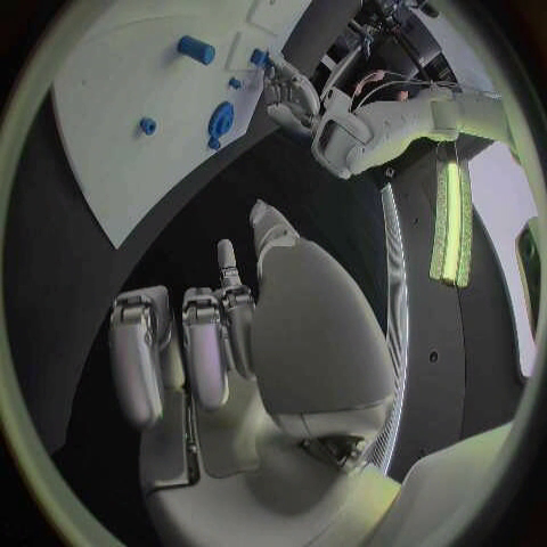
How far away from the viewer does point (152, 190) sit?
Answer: approximately 18.8 centimetres
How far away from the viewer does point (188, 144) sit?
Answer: approximately 20.2 centimetres
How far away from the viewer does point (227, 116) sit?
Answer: approximately 22.2 centimetres
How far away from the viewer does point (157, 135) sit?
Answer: approximately 13.3 centimetres
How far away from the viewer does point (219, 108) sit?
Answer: approximately 20.1 centimetres
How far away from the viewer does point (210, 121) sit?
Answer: approximately 20.9 centimetres
